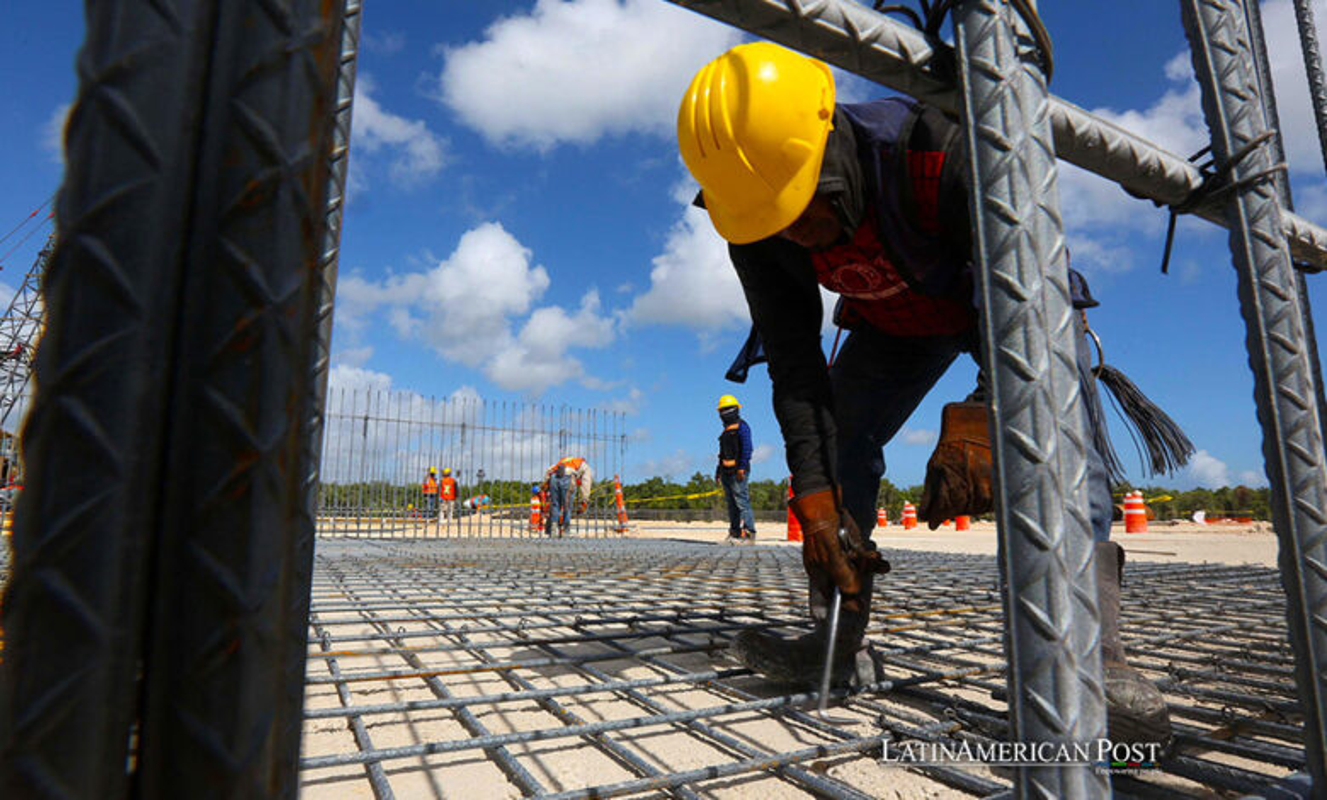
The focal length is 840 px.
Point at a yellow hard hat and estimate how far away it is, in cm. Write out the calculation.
Pixel: (756, 137)
Opposite edges: (740, 244), (769, 43)
Apparent size = √((769 − 740)² + (244 − 43)²) = 203 px
Actual size ≈ 29.5 cm
Depth = focal length × actual size ÷ apparent size = 840 × 29.5 ÷ 203 = 122.1 cm
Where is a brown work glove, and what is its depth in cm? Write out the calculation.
Pixel: (832, 547)
Opposite edges: (807, 494), (861, 608)
Apparent size = √((861 − 807)² + (608 − 494)²) = 126 px
Actual size ≈ 19.7 cm
Depth = focal length × actual size ÷ apparent size = 840 × 19.7 ÷ 126 = 131.3 cm
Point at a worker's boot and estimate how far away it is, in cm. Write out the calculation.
Pixel: (1116, 674)
Opposite edges: (1098, 542), (1140, 741)
Apparent size = √((1140 − 1098)² + (741 − 542)²) = 203 px
Actual size ≈ 25.5 cm
Depth = focal length × actual size ÷ apparent size = 840 × 25.5 ÷ 203 = 105.5 cm
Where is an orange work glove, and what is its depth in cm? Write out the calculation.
Pixel: (958, 467)
Opposite edges: (933, 530), (972, 404)
Apparent size = √((972 − 933)² + (530 − 404)²) = 132 px
Actual size ≈ 16.6 cm
Depth = focal length × actual size ÷ apparent size = 840 × 16.6 ÷ 132 = 105.6 cm
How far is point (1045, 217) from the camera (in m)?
0.699
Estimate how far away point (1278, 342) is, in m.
0.921
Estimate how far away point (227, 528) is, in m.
0.407
